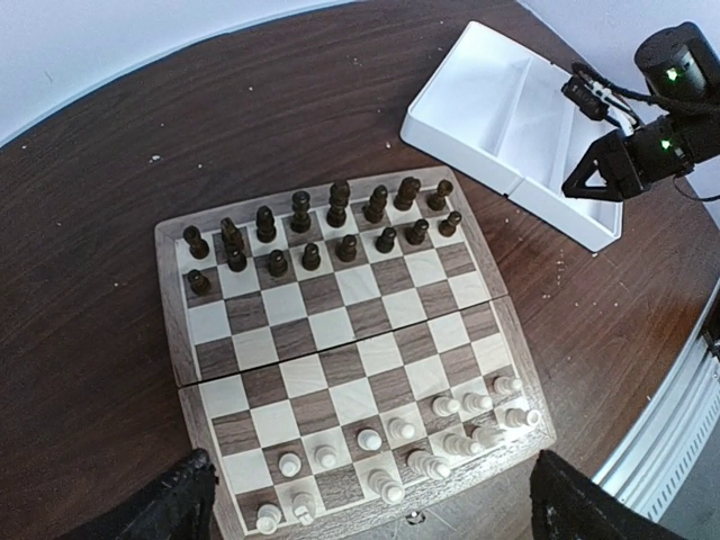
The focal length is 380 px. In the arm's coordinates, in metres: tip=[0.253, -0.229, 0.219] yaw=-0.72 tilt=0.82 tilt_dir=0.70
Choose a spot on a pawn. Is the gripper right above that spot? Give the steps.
Pawn: at (448, 225)
Where the gripper would land: (333, 445)
Error right in the picture ≈ 0.092 m
Error up in the picture ≈ 0.183 m
Picture right, in the arm's axes = (cos(yaw), sin(yaw)) = (cos(-0.72), sin(-0.72)) = (0.752, -0.659)
Picture up, in the arm's axes = (-sin(yaw), cos(yaw)) = (0.659, 0.752)
Move = error right · picture right + error up · picture up = 0.092 · (0.752, -0.659) + 0.183 · (0.659, 0.752) = (0.190, 0.077) m
Goal = tip + move = (0.253, -0.229) + (0.190, 0.077) = (0.443, -0.152) m
Distance to move = √(0.190² + 0.077²) = 0.205 m
Lined up (within 0.02 m)? 0.205 ≥ 0.02, so no
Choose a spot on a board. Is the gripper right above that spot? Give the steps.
Board: at (304, 359)
Where the gripper would land: (333, 445)
Error right in the picture ≈ -0.025 m
Error up in the picture ≈ 0.065 m
Picture right, in the arm's axes = (cos(yaw), sin(yaw)) = (cos(-0.72), sin(-0.72)) = (0.752, -0.659)
Picture up, in the arm's axes = (-sin(yaw), cos(yaw)) = (0.659, 0.752)
Move = error right · picture right + error up · picture up = -0.025 · (0.752, -0.659) + 0.065 · (0.659, 0.752) = (0.024, 0.065) m
Goal = tip + move = (0.253, -0.229) + (0.024, 0.065) = (0.277, -0.164) m
Distance to move = √(0.024² + 0.065²) = 0.069 m
Lined up (within 0.02 m)? 0.069 ≥ 0.02, so no
